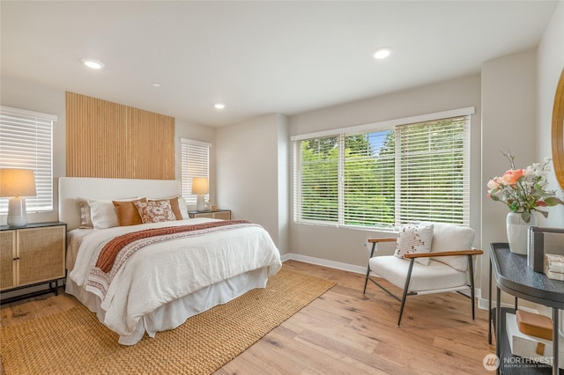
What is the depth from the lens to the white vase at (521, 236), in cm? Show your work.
Edges: (520, 213), (520, 254)
Physical span across the line of sight ≈ 29.5 cm
Span in the image = 254 − 213 = 41 px
Focal length ≈ 250 px
Depth = focal length × physical span / span in the image = 250 × 29.5 / 41 = 179.9 cm
